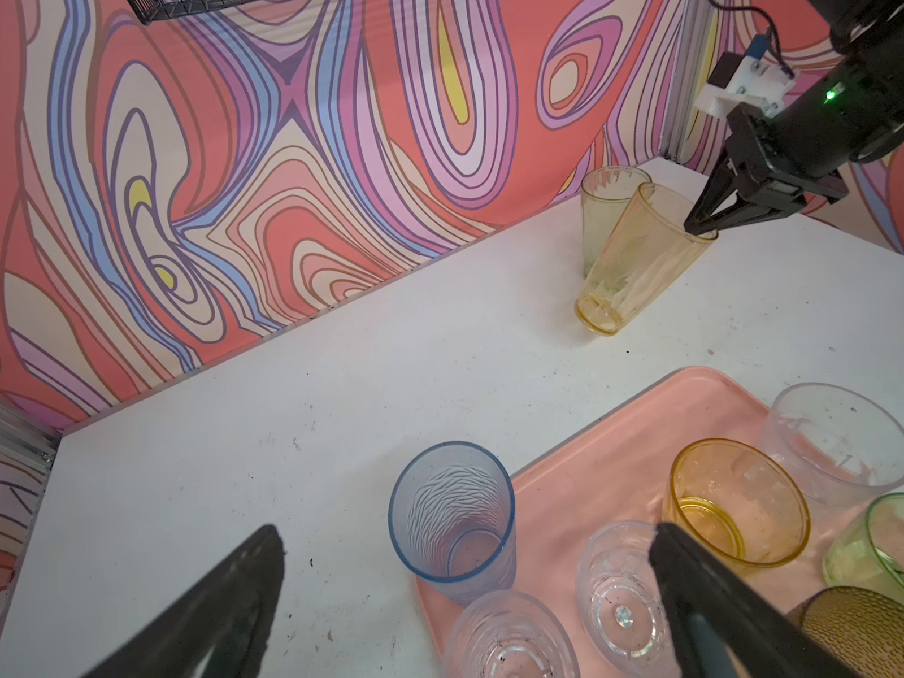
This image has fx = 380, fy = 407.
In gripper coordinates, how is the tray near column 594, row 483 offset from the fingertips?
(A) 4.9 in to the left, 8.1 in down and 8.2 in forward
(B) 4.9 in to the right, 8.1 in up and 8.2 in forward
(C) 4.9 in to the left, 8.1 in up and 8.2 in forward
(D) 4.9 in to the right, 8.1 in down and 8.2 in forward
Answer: D
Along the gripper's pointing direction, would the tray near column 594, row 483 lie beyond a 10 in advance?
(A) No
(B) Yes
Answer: A
